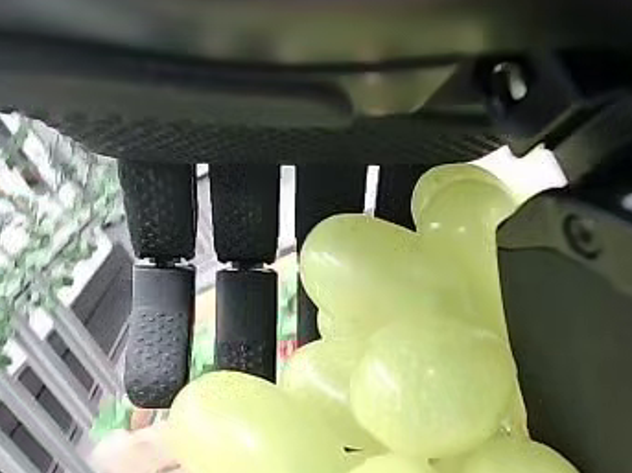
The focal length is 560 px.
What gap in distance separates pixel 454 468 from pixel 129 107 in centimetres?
6.3

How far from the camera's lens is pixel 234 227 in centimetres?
13.6

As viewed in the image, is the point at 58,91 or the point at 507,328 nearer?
the point at 58,91

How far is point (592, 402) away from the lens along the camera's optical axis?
0.071 metres

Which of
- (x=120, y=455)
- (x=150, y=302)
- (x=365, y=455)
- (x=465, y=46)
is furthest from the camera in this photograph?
(x=120, y=455)

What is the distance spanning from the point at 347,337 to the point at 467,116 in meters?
0.045

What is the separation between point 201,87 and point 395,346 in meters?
0.043

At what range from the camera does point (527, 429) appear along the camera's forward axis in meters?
0.083

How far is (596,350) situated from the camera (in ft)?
0.225

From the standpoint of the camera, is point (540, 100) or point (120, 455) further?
point (120, 455)

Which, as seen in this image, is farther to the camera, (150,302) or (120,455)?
(120,455)

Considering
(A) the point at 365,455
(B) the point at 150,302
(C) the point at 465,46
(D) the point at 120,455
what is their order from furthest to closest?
1. (D) the point at 120,455
2. (B) the point at 150,302
3. (A) the point at 365,455
4. (C) the point at 465,46

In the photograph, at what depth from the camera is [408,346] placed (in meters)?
0.079

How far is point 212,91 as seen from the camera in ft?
0.206

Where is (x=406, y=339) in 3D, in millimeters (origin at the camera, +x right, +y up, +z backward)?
(13, -15, -81)

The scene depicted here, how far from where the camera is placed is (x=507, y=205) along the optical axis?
0.107 m

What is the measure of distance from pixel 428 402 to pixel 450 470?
1.2 cm

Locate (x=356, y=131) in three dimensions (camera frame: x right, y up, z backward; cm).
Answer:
(0.5, 1.3, -7.6)

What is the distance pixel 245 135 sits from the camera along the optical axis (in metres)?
0.082

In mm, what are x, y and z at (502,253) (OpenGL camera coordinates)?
(26, -3, -81)

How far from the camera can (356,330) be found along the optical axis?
0.334ft

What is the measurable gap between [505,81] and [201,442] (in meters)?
0.062
